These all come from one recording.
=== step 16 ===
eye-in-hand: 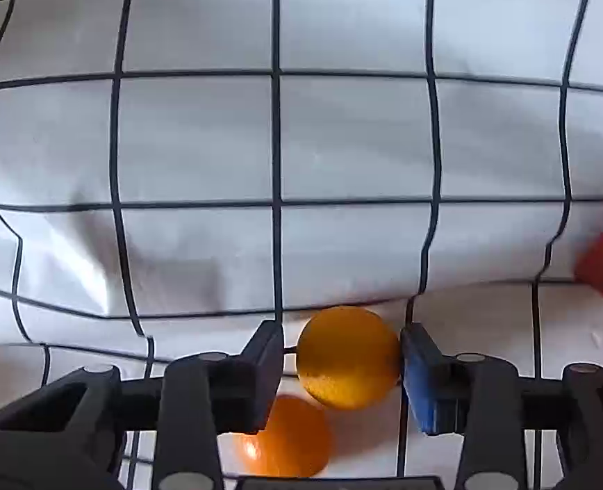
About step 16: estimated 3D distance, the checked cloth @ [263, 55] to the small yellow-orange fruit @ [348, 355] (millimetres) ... 91
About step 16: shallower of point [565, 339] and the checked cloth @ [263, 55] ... checked cloth @ [263, 55]
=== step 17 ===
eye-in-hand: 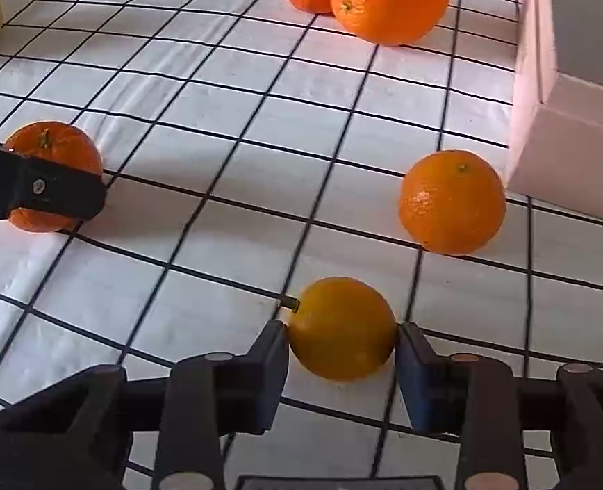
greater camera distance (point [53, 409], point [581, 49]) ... point [581, 49]
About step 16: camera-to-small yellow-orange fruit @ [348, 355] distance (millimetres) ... 139
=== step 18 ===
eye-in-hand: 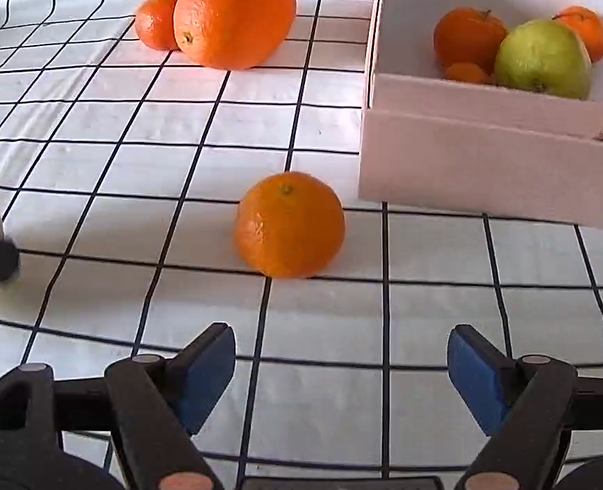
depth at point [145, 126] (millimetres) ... 282
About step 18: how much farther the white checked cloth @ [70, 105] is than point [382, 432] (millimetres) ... 127
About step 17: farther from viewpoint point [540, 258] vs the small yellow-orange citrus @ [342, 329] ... point [540, 258]
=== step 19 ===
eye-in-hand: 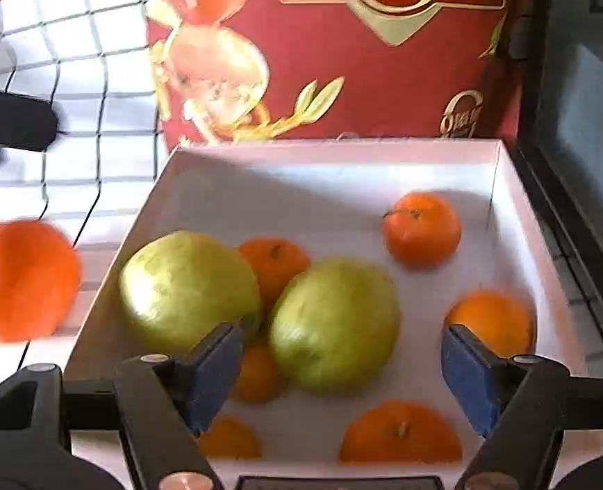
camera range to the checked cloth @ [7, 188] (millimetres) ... 382
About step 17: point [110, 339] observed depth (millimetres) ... 185
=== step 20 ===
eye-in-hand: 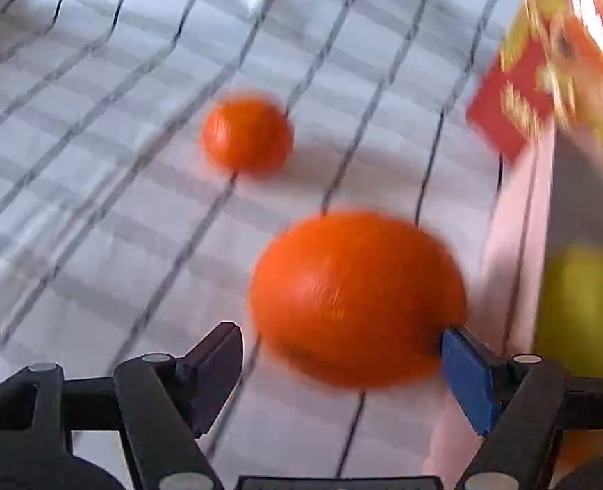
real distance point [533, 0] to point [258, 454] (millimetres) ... 294
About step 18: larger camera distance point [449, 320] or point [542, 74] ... point [542, 74]
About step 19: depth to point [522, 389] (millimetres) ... 78
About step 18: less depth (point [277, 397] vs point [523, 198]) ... point [277, 397]
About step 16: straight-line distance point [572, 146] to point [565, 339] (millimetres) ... 71
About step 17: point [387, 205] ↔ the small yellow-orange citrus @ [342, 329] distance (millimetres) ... 102
